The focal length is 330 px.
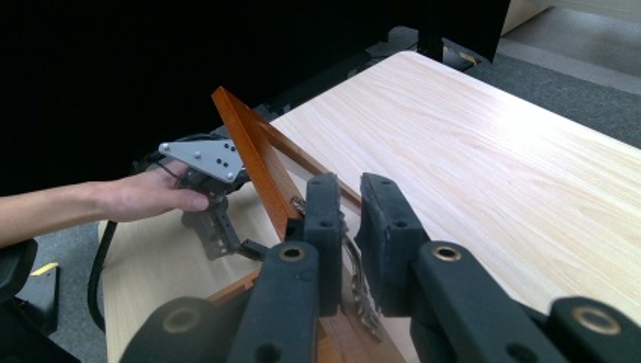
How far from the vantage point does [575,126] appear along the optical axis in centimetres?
40.6

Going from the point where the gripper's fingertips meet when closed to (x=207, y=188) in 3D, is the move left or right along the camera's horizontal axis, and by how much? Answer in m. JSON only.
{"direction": "left", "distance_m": 0.127}

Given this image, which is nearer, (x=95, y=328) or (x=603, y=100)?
(x=95, y=328)

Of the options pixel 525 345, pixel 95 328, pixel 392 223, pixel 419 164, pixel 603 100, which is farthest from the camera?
pixel 603 100

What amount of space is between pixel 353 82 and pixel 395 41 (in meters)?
1.450

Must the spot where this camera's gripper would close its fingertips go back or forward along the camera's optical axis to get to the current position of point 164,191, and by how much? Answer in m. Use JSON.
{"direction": "forward", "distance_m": 0.226}

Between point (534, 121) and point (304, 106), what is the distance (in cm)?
34.2

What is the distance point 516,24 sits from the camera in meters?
1.763

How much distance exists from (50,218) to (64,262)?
1.351 m

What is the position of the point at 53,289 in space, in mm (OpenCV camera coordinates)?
(-1030, 420, 1262)

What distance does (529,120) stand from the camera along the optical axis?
1.408ft

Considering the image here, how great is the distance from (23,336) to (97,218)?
7.97 inches

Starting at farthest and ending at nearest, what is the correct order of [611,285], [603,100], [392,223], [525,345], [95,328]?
1. [603,100]
2. [95,328]
3. [611,285]
4. [392,223]
5. [525,345]

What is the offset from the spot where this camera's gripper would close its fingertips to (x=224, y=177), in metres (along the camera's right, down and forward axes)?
(-0.100, -0.010, 0.202)

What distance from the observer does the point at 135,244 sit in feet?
1.459

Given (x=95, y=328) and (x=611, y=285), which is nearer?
(x=611, y=285)

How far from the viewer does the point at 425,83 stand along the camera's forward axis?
53.2 cm

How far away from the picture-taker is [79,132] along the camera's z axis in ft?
3.334

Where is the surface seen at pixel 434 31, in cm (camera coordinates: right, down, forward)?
(53.8, -70.5, 153.6)

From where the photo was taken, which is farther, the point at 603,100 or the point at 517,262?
the point at 603,100

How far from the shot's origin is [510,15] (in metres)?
1.689

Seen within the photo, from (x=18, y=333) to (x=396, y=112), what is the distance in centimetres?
57.7

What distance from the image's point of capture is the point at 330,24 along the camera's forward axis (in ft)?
4.355

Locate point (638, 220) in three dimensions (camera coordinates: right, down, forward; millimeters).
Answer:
(306, 37, 314)

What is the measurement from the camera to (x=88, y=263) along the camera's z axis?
1.352 m

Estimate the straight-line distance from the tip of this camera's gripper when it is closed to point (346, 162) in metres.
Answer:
0.348

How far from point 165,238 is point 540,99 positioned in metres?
1.552
